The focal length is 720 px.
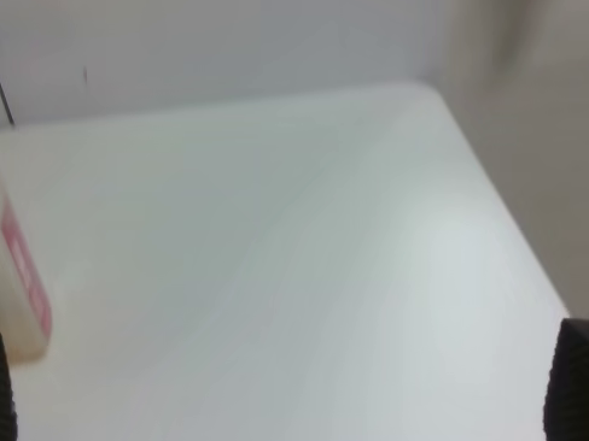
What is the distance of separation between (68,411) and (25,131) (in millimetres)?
291

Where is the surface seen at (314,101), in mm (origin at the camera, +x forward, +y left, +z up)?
(664, -18, 108)

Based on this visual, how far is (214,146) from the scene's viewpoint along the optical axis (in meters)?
0.618

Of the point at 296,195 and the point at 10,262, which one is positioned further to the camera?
the point at 296,195

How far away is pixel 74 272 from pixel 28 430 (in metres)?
0.125

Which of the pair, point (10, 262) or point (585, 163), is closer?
point (10, 262)

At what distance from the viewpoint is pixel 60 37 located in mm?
566

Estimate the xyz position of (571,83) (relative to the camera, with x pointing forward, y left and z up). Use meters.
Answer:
(0.744, -0.275, 0.136)

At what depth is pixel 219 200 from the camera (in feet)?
1.864

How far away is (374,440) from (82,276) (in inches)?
9.16

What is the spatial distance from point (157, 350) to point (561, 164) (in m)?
0.560

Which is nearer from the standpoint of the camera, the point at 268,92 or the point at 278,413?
the point at 278,413

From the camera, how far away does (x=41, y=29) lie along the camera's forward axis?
558mm

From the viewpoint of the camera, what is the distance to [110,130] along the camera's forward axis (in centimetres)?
63.0

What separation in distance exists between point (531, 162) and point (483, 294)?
37.9 centimetres

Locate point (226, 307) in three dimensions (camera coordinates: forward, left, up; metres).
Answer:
(0.488, 0.046, -0.059)

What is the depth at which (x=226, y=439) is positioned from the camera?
0.416 meters

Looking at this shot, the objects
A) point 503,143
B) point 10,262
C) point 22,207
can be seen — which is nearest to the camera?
point 10,262

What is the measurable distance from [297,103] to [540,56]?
238 mm

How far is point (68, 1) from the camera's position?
0.547m

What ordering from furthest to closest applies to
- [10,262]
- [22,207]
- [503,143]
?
1. [503,143]
2. [22,207]
3. [10,262]

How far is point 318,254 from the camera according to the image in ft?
1.719

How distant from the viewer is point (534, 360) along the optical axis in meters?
0.454
